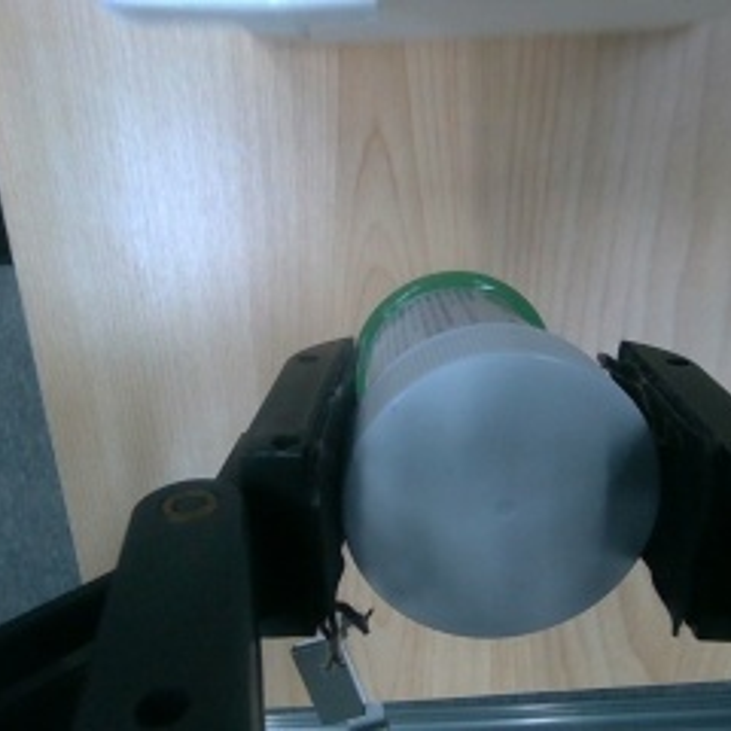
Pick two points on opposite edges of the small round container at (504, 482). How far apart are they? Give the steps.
Physical span ≈ 3.7 cm
Edge pixels: (353, 442), (656, 472)
Span in pixels = √((656 − 353)² + (472 − 442)²) = 304 px
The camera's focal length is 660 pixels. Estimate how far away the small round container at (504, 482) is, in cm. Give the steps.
Distance = focal length × physical span / span in pixels = 660 × 3.7 / 304 = 8.0 cm
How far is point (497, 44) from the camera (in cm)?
21.5
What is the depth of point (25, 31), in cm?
20.6
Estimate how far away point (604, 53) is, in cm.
21.8
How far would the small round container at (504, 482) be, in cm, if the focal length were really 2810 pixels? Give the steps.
Distance = focal length × physical span / span in pixels = 2810 × 3.7 / 304 = 34.2 cm
